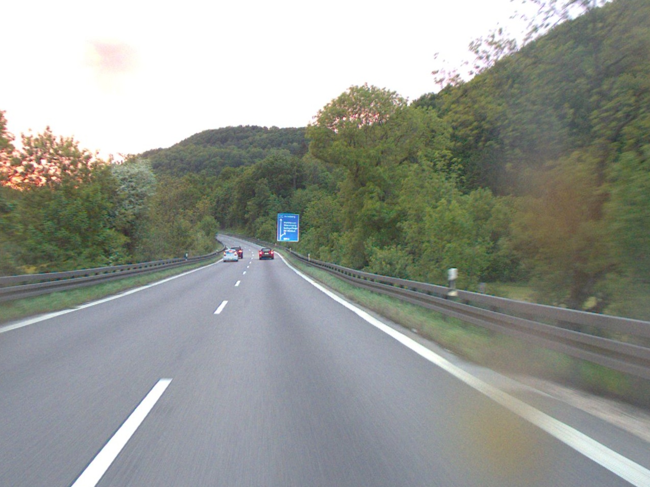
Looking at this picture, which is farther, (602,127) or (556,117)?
(556,117)

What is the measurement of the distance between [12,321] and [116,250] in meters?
33.7

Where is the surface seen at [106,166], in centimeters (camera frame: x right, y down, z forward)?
(-1490, -502, 5596)

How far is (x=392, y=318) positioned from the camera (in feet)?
69.7

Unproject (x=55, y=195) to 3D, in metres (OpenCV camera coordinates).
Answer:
(-17.44, -2.96, 52.84)

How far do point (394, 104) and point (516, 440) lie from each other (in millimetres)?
73711

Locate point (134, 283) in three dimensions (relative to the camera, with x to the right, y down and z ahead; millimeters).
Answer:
(-8847, 1763, 37980)

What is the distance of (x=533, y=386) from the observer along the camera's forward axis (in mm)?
10549

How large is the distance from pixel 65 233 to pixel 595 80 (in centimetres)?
3090

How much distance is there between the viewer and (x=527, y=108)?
125ft

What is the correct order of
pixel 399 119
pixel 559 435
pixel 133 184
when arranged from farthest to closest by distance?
1. pixel 399 119
2. pixel 133 184
3. pixel 559 435

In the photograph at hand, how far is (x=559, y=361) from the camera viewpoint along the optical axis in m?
12.7

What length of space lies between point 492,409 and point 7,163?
164 ft

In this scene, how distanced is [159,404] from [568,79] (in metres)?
32.2

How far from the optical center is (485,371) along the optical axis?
39.2ft

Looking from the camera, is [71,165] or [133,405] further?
[71,165]

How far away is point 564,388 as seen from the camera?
10.5m

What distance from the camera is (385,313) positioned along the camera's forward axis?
2263 centimetres

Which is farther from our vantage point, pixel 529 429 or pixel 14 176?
pixel 14 176

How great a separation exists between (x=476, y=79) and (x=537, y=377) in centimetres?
2976

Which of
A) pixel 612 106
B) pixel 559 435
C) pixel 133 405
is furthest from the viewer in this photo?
pixel 612 106

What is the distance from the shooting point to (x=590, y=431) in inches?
301

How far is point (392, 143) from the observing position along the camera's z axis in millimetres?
76953
